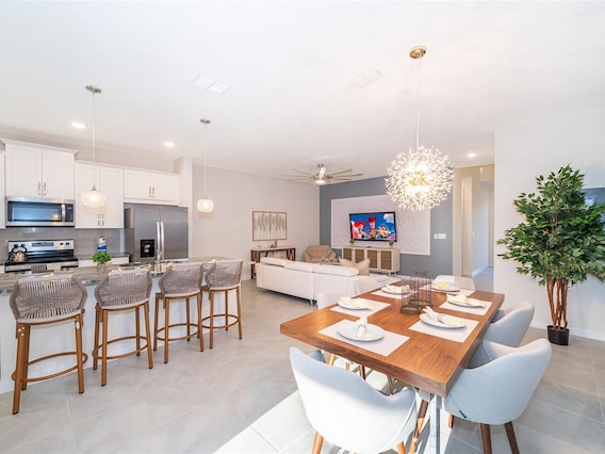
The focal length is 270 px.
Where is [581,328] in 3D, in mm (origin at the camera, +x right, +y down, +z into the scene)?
(3555, 1298, 3539)

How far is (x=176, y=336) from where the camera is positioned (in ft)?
11.3

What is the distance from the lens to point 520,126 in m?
3.89

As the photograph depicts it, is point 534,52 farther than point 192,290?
No

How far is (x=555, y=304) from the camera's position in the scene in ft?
12.1

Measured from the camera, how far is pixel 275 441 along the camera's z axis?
183cm

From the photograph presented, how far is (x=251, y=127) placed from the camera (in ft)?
13.0

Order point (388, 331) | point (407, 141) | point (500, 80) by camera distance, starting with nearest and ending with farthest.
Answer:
point (388, 331), point (500, 80), point (407, 141)

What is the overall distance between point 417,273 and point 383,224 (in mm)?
5585

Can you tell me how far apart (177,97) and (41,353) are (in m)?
2.83

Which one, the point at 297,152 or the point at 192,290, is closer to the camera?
the point at 192,290

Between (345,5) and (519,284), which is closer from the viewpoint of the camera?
(345,5)

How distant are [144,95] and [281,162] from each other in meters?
3.33

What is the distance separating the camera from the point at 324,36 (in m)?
2.07

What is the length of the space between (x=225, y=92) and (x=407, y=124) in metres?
2.47

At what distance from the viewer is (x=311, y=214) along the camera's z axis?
9.10 meters

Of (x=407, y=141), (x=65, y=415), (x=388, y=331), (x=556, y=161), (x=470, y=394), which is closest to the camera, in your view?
(x=470, y=394)

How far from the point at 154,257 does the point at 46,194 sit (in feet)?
5.93

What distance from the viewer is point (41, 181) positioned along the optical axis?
4.10 meters

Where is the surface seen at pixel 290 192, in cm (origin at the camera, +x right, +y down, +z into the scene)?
(-38, -106, 836)

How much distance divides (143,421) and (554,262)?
4336mm

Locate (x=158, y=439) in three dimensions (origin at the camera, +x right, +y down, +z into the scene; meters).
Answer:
(-0.98, 1.43, 1.85)

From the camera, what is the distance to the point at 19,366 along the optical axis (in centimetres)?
210
